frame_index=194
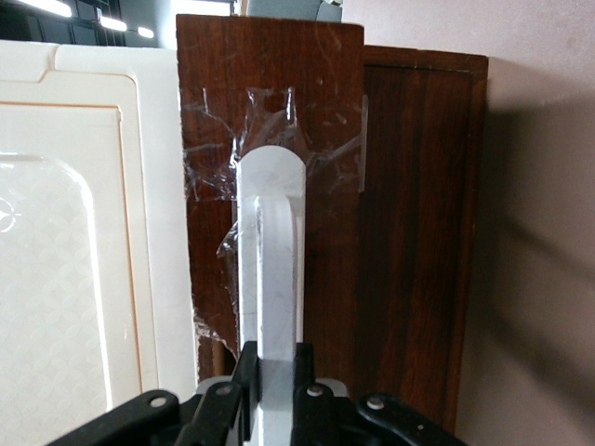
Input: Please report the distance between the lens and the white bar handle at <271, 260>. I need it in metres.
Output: 0.134 meters
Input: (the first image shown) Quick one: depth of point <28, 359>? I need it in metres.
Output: 0.245 meters
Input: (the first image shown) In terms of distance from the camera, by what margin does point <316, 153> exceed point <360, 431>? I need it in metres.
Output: 0.057 meters
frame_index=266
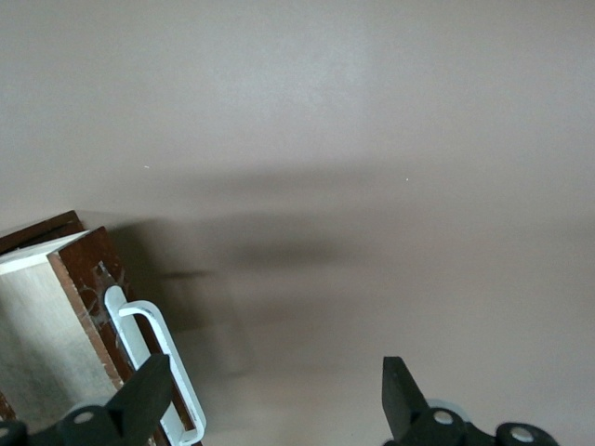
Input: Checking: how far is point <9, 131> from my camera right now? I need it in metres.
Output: 0.436 meters
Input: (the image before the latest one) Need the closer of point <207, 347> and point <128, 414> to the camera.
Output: point <128, 414>
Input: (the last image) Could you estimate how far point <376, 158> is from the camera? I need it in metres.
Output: 0.456 meters
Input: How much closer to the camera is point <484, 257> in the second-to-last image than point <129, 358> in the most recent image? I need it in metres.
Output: 0.081 meters
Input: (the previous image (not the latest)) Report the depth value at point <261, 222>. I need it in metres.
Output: 0.137 meters
